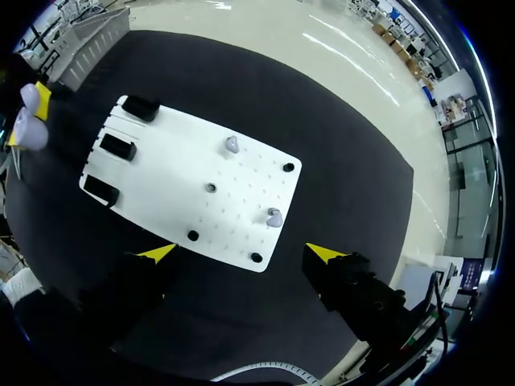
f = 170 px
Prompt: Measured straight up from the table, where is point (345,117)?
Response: About 0.0 centimeters

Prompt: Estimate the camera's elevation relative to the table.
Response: About 21.0 centimeters

